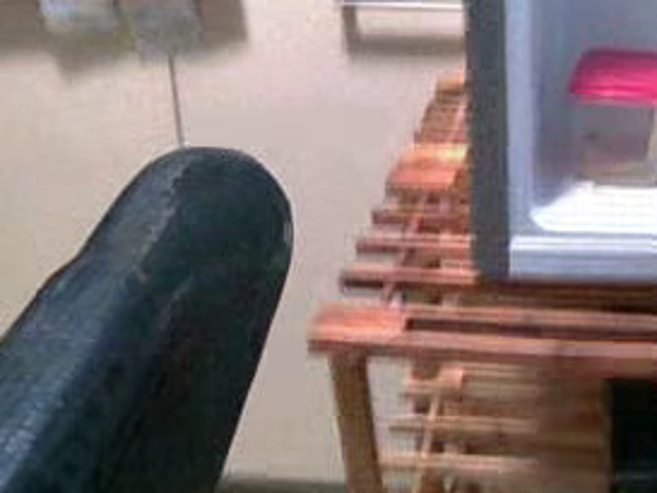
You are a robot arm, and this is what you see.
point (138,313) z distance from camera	7 centimeters
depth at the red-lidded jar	57 centimeters
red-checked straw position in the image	can't see any red-checked straw
